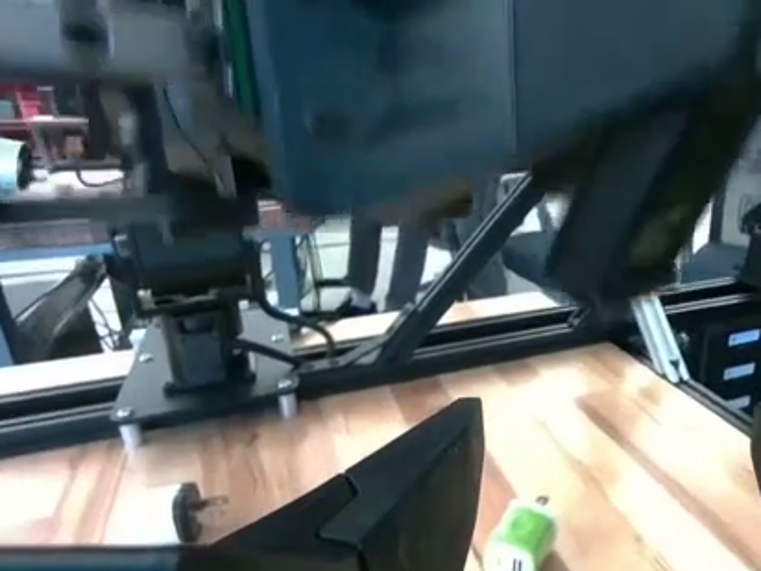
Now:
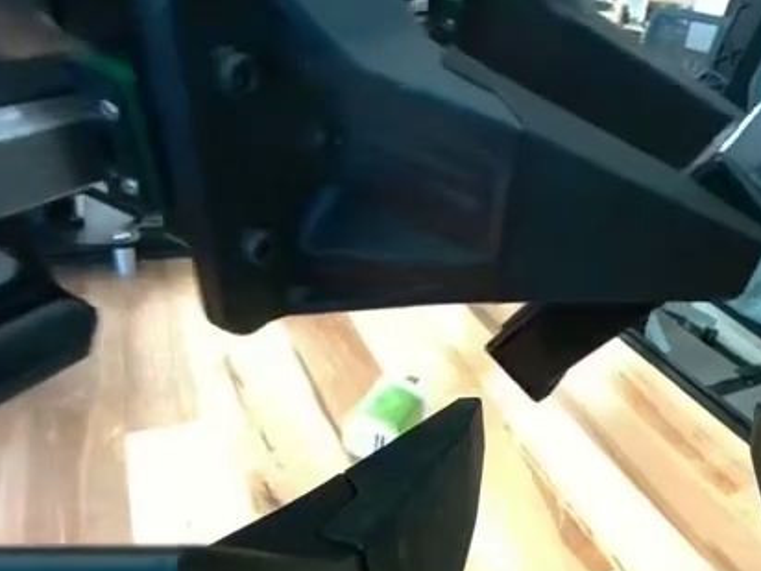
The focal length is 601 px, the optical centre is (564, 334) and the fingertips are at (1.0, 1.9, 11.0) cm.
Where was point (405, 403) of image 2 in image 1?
[538, 527]
